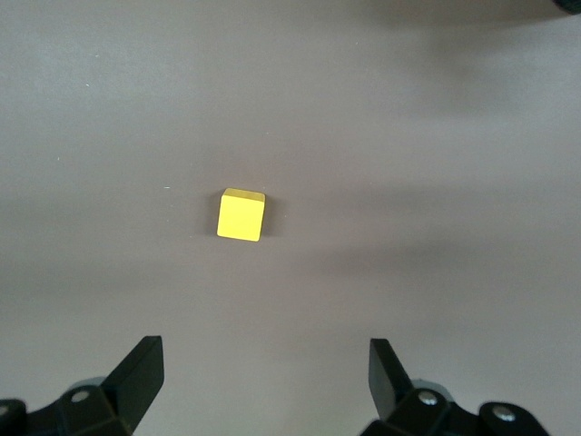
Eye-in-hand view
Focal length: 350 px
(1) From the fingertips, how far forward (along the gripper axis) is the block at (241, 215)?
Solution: around 9.7 inches
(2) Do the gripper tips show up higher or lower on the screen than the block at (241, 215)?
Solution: lower
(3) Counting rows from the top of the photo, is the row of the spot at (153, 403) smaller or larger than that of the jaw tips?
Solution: larger
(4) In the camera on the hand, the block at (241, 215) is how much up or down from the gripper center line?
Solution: up by 1.4 inches
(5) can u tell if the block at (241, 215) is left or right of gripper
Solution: left
